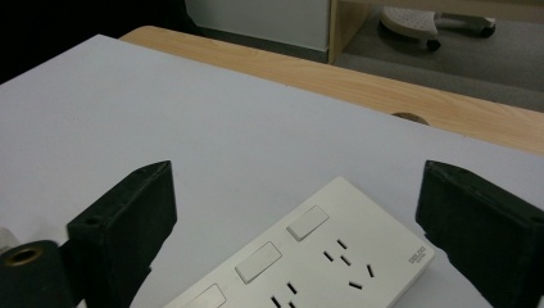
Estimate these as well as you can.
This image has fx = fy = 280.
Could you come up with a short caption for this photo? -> A robot gripper hovers over a white power strip on a table.
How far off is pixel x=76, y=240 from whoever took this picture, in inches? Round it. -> 2 inches.
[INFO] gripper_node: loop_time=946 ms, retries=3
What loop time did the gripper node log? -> 946 ms
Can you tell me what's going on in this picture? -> A white power strip with switches and sockets lies on a pale surface between two black gripper fingers, with a wooden edge and part of a wheeled chair base in the background.
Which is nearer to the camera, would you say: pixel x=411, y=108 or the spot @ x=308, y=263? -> The spot @ x=308, y=263.
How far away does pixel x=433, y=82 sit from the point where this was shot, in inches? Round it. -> 52 inches.
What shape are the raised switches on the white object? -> They are rectangular.
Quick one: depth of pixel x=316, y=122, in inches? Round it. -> 12 inches.
